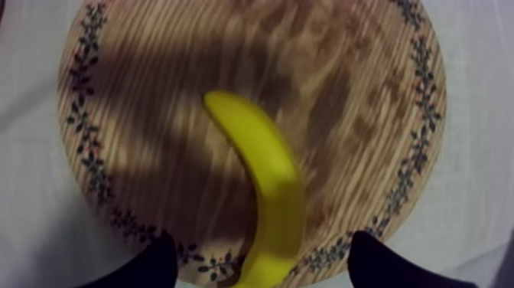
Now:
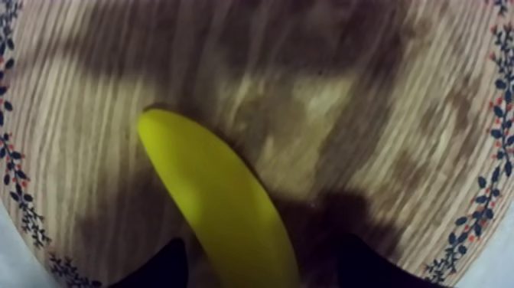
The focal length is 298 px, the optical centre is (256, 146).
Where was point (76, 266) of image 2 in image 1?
[135, 216]
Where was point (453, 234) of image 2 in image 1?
[400, 170]
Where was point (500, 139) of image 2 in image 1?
[423, 107]
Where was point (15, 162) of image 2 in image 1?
[91, 134]
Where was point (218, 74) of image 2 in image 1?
[249, 73]
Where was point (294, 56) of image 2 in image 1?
[291, 62]
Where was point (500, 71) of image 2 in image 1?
[417, 65]
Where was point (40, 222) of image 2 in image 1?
[107, 182]
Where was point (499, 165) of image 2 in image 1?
[424, 123]
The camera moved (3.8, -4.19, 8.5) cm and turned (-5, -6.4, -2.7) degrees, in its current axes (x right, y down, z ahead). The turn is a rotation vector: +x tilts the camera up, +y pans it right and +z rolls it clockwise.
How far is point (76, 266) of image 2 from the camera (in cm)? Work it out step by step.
Same point in image 1: (135, 216)
Lens distortion: too large to triangulate
Depth by eye ≈ 14.9 cm
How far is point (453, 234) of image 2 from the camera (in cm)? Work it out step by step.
Same point in image 1: (400, 170)
Lens distortion: too large to triangulate
Depth by eye ≈ 13.6 cm
